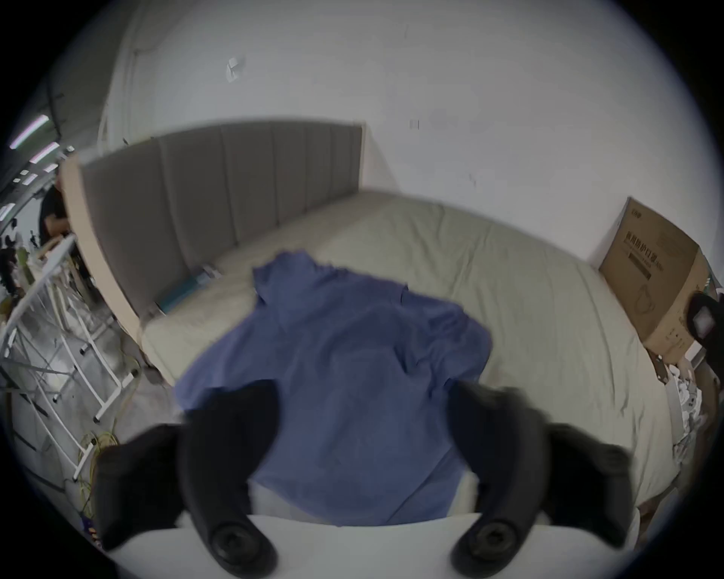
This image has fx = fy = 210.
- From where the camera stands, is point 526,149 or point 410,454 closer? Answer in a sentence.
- Point 410,454 sits closer.
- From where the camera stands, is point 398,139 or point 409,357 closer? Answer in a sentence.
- Point 409,357 sits closer.
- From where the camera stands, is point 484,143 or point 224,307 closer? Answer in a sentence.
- Point 224,307 sits closer.
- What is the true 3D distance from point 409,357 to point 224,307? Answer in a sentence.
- It comes to 12.9 inches.
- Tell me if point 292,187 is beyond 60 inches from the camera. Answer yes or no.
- no
